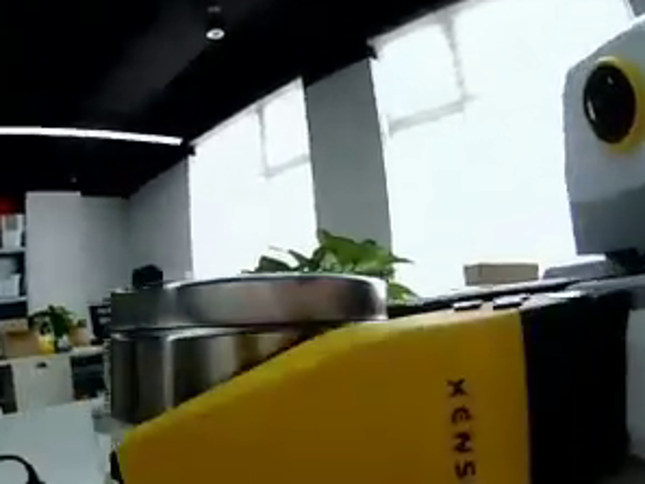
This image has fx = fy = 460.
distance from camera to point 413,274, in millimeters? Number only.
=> 2699
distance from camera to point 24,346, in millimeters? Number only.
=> 2367
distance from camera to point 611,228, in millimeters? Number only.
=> 117
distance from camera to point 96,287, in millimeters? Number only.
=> 4724
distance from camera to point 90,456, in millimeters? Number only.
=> 563
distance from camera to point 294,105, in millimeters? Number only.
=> 3466
